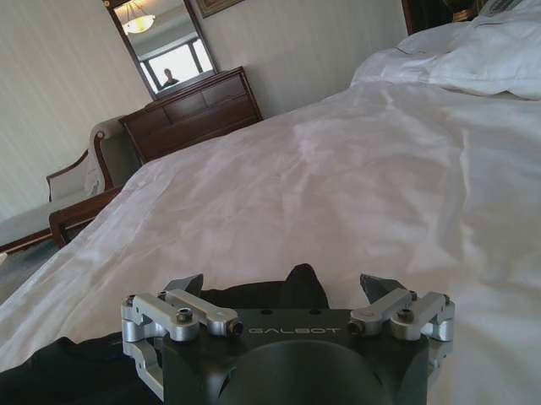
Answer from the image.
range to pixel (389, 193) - 46 centimeters
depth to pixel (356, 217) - 44 centimeters
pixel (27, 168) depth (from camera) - 346 centimeters
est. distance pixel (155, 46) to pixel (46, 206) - 195 centimeters
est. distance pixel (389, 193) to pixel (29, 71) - 381 centimeters
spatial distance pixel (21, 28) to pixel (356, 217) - 382 centimeters
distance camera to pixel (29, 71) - 312 centimeters
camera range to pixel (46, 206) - 337 centimeters
